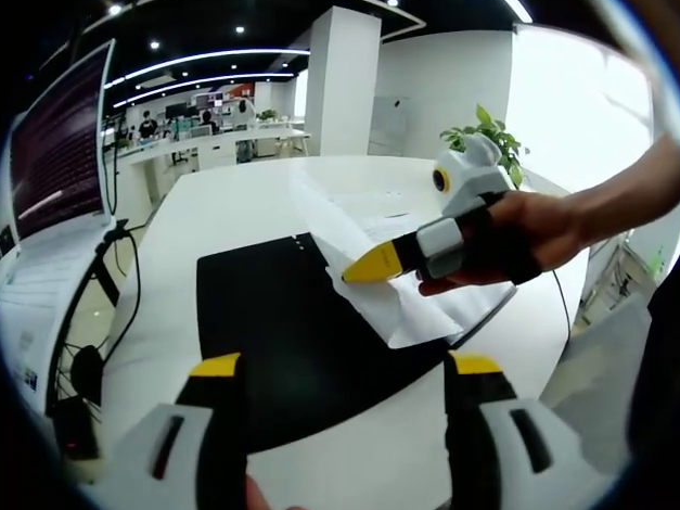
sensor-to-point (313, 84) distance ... 7.8 feet
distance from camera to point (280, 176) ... 2.5 feet
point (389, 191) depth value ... 2.2 feet
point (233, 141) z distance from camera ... 6.1 feet
